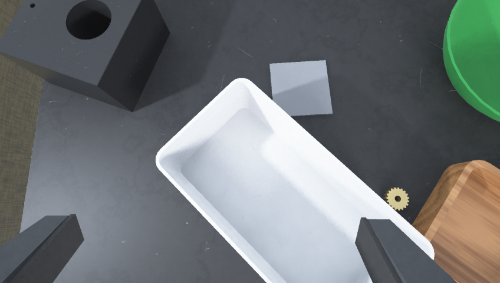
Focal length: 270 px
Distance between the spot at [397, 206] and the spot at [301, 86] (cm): 17.4
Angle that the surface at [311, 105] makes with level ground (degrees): 0
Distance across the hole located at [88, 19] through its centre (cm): 4.6
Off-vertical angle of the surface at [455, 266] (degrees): 90
